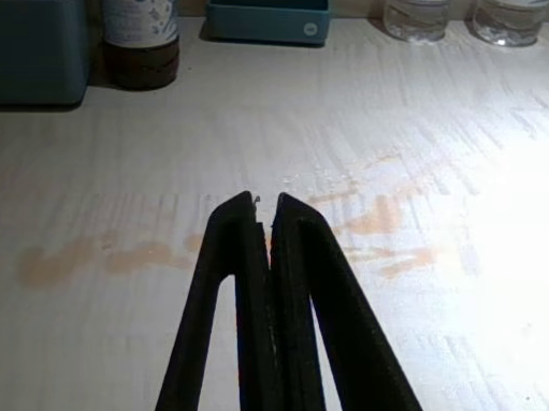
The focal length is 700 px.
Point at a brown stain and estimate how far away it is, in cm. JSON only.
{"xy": [44, 266], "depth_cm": 40.9}
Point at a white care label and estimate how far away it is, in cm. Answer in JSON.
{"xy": [135, 3], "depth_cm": 53.5}
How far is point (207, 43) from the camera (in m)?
0.67
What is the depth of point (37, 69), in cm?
52.7
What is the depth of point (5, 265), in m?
0.41
